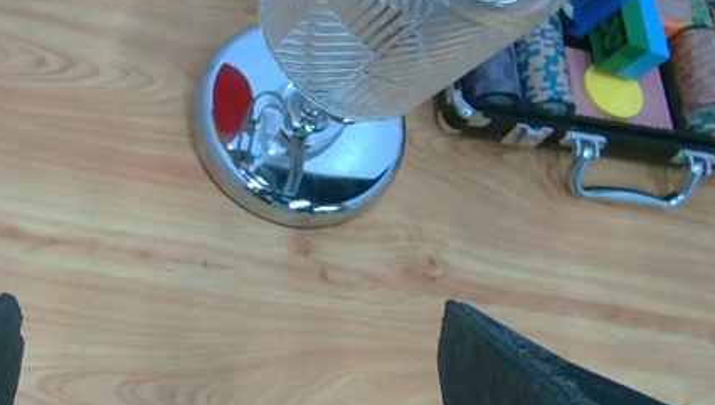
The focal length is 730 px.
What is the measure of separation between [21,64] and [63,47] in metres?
0.030

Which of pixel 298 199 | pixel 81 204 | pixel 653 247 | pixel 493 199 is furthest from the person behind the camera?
pixel 653 247

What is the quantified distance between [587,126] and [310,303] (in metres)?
0.244

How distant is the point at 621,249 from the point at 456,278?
14.1 centimetres

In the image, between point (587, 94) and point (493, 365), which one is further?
point (587, 94)

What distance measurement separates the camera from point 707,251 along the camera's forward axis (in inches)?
23.56

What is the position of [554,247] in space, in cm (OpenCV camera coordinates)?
(13.6, 3.3, 54.5)

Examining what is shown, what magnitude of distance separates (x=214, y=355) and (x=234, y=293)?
41mm

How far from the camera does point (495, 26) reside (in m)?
0.256

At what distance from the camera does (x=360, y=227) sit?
1.612ft

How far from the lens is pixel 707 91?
60.7 cm

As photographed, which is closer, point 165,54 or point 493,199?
point 165,54

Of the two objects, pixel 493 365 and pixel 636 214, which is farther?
pixel 636 214

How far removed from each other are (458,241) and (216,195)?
170 mm

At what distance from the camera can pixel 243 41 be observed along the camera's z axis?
486 mm

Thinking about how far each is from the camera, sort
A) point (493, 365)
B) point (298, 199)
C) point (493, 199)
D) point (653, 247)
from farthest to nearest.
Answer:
point (653, 247) → point (493, 199) → point (298, 199) → point (493, 365)

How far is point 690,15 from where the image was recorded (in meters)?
0.628

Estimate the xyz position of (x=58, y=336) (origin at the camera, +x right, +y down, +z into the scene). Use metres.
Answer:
(-0.169, 0.076, 0.386)

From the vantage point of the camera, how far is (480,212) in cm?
53.3

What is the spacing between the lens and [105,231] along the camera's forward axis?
422mm

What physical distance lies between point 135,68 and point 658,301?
40.5cm

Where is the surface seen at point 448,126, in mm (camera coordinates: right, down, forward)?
(62, -54, 545)

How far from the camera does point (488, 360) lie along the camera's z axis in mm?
125
